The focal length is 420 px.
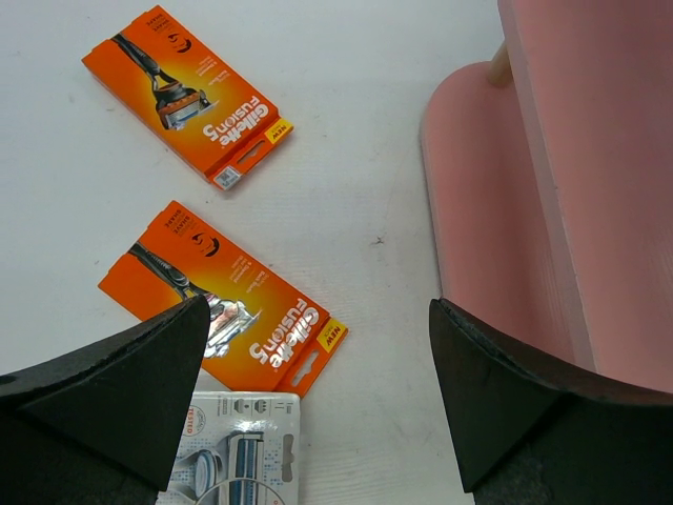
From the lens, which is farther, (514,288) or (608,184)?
(514,288)

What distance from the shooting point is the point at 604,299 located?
205 mm

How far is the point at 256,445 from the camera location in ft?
1.05

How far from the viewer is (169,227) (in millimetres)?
363

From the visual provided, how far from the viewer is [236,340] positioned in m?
0.34

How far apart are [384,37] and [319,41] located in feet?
0.25

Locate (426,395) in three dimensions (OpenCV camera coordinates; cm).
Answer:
(8.3, 12.4, 37.1)

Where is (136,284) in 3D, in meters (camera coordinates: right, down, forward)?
(-0.168, 0.023, 0.349)

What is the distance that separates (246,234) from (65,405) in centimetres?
32.8

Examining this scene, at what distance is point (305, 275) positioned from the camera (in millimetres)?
388

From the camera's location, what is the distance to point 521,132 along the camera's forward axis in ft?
1.37

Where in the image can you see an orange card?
(226, 305)

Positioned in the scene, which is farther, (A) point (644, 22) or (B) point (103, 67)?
(B) point (103, 67)

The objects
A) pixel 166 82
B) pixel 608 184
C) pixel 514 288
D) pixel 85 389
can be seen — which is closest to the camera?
pixel 85 389

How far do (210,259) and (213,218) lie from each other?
52 mm

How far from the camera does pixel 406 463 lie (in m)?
0.35

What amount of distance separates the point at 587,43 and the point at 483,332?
23.4 cm

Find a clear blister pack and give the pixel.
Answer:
(237,458)

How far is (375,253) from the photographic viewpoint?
0.40 metres
